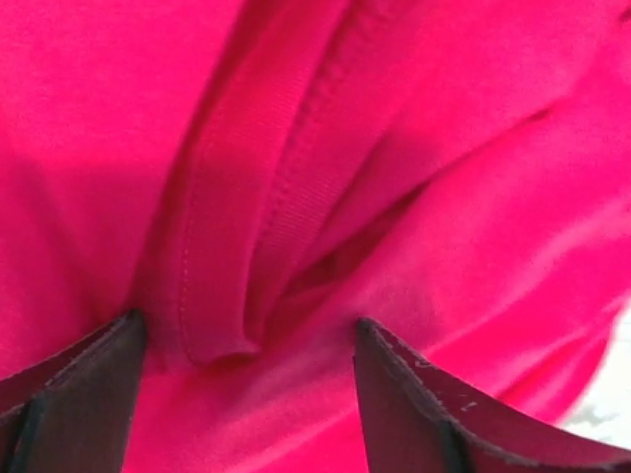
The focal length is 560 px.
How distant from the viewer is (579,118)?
15.4cm

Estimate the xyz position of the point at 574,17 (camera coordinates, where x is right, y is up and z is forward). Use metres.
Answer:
(0.062, 0.053, 0.141)

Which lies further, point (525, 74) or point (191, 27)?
point (525, 74)

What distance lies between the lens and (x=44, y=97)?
0.112m

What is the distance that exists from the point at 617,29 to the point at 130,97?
0.125m

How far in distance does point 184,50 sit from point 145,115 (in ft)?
0.052

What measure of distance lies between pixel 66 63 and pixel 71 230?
39mm

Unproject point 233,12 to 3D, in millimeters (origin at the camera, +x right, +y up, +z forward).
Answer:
(-17, 46, 115)

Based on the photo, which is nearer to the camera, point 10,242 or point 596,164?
point 10,242

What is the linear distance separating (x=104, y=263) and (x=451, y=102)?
93 millimetres

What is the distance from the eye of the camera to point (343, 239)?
149 mm

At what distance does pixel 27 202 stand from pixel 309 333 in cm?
7.9

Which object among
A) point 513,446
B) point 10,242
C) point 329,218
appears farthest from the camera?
point 329,218

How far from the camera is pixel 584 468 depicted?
43mm

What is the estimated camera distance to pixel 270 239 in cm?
14.0

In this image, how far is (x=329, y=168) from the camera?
0.138 meters

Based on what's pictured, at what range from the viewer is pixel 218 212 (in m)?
0.131

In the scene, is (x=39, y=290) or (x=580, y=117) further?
(x=580, y=117)

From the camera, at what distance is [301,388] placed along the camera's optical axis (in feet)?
0.508

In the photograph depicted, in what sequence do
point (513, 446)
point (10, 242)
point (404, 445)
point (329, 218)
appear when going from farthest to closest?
point (329, 218) > point (10, 242) > point (404, 445) > point (513, 446)

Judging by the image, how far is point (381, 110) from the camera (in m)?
0.137

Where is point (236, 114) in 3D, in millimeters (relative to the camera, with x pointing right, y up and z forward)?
(-18, 27, 124)

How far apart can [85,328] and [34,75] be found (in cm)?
6.3
